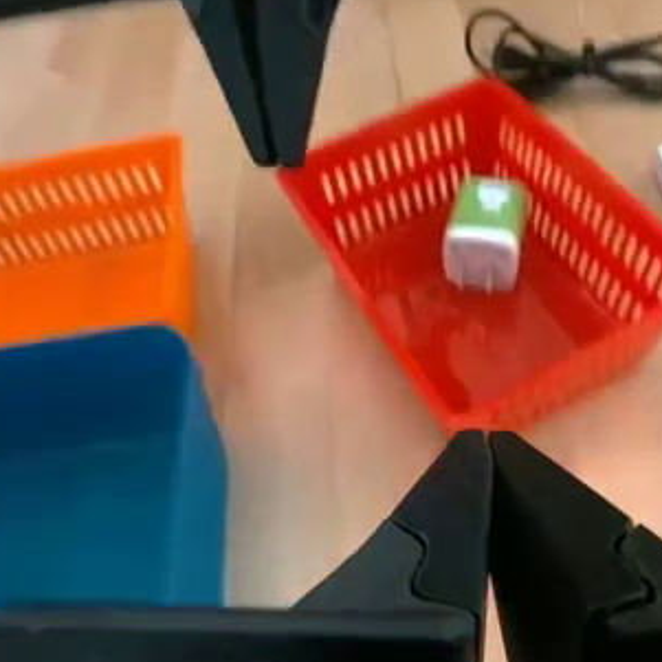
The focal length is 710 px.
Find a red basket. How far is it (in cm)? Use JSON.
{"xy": [504, 352], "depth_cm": 30.6}
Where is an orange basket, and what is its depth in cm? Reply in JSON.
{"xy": [5, 256], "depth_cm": 36.1}
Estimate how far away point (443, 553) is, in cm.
6.7
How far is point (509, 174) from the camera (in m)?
0.342
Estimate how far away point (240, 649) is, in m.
0.036
